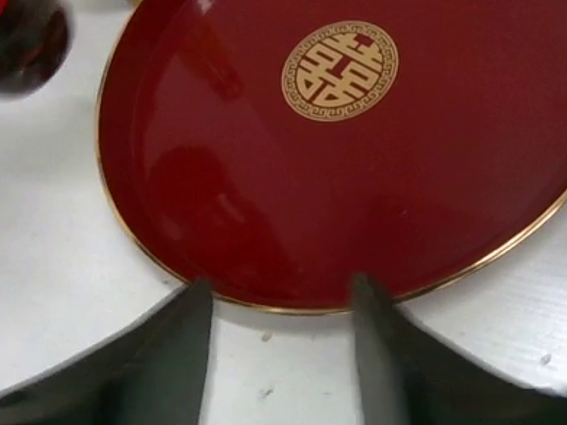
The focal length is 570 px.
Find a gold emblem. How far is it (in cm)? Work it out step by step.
Location: (337, 73)
Edge pixels: (289, 105), (389, 38)
Size in the image = √((389 - 289)² + (105 - 38)²) = 120 px
Physical size ≈ 7.0 cm
Depth = focal length · physical size / size in the image = 570 · 7.0 / 120 = 33.2 cm
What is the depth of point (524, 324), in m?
0.249
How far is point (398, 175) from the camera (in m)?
0.293
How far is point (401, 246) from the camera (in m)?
0.277
